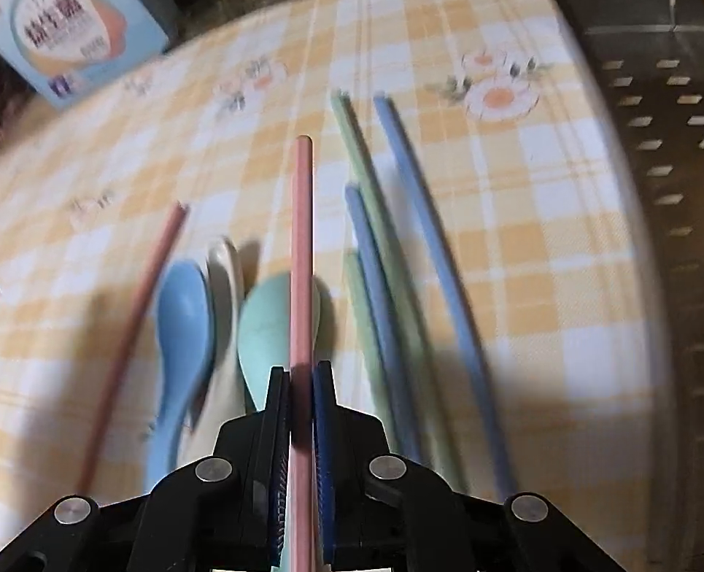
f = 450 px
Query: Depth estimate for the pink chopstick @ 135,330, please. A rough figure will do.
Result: 0.22 metres.
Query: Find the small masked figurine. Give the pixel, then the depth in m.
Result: Not in frame.
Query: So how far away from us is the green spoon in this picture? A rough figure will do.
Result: 0.17 metres.
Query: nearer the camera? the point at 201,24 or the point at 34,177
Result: The point at 34,177.
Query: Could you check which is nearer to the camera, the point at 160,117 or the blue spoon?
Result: The blue spoon.
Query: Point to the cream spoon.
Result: 226,271
